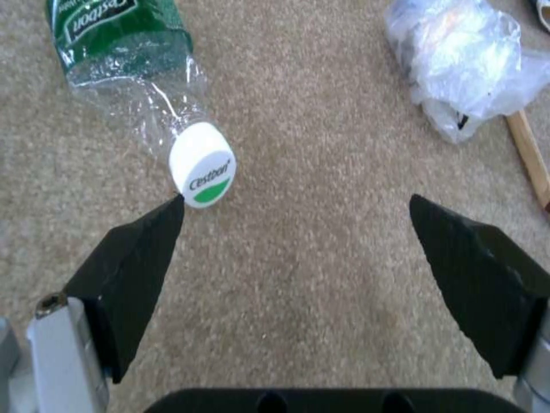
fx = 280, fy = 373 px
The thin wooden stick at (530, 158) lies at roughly 260 mm from the camera.
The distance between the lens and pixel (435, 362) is 161 mm.
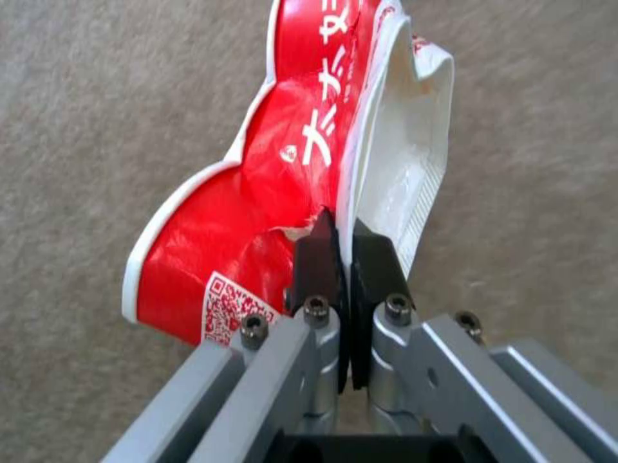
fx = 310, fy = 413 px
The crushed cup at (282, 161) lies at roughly 158 mm from the camera.
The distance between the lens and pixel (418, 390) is 82 mm.
